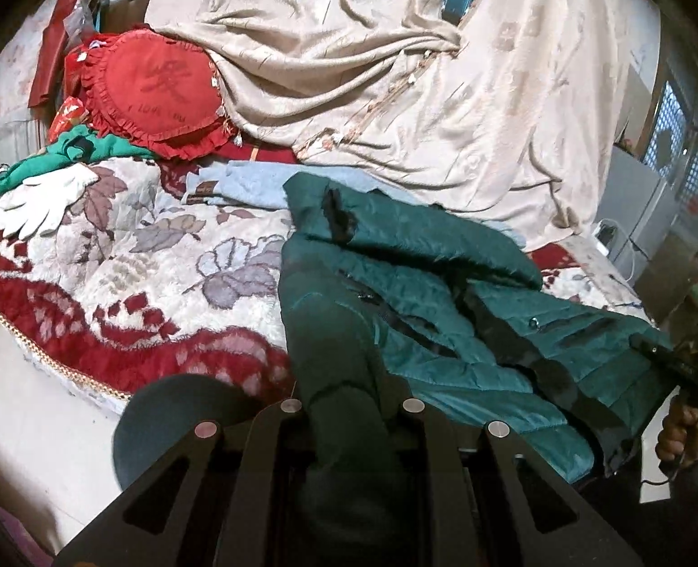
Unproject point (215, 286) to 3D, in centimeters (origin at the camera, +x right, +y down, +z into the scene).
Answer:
(-14.9, 0.3, 28.8)

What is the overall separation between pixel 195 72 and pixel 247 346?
1.997ft

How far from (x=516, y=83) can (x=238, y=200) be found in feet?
2.807

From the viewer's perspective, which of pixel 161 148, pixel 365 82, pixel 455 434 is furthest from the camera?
pixel 365 82

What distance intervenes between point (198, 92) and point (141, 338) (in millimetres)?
534

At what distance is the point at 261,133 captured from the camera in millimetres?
538

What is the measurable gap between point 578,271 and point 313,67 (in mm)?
849

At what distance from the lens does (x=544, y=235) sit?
2.370ft

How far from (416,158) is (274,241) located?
46.9 cm

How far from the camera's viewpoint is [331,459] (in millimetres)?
65

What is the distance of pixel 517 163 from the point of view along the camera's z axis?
0.621 meters

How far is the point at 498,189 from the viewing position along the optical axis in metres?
0.661

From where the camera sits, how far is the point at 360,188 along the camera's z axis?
1.932 ft

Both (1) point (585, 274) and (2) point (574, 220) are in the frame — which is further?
(2) point (574, 220)

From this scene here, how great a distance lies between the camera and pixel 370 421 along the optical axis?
0.076m

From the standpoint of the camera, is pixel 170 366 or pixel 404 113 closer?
pixel 170 366

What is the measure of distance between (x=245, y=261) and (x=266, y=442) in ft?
0.963

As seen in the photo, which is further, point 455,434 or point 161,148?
point 161,148

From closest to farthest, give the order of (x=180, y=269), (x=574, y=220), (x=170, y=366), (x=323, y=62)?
(x=170, y=366)
(x=180, y=269)
(x=323, y=62)
(x=574, y=220)

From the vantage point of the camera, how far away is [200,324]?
252mm

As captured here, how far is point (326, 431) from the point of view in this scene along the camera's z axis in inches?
2.86

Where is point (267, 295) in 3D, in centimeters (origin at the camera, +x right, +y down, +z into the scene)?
(-8.7, 1.2, 29.0)

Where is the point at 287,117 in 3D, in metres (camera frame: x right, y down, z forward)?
(-0.143, -0.385, 0.555)
